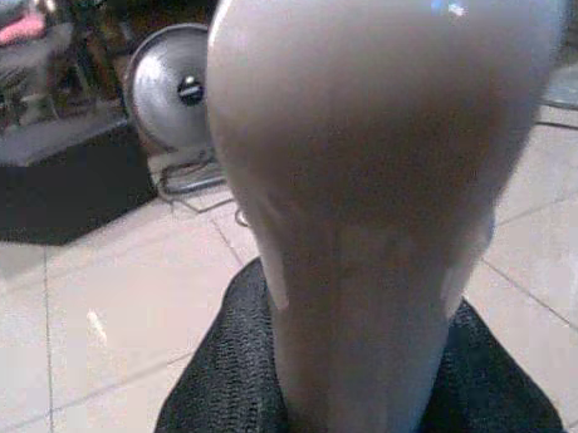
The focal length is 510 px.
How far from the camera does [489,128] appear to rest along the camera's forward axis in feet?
0.200

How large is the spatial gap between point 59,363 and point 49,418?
0.150 m

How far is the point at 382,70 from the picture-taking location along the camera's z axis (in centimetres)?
5.7

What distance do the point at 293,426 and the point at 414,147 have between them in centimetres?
3.7

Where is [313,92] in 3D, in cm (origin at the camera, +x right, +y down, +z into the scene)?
(0.3, -1.4, 5.9)

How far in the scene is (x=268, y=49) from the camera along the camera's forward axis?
0.198ft

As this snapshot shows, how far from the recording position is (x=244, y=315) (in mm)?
68

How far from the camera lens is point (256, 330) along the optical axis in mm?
65

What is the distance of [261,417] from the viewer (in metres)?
0.058

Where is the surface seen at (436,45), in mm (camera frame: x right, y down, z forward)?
(16, -19, 57)

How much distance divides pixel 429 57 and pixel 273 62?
17 mm

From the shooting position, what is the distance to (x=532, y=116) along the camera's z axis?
0.065 m

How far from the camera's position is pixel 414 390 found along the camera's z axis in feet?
0.191

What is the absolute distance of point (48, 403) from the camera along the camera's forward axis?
3.354 ft

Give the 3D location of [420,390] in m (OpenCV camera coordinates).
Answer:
(0.015, 0.021, 0.059)

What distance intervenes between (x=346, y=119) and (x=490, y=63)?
18mm
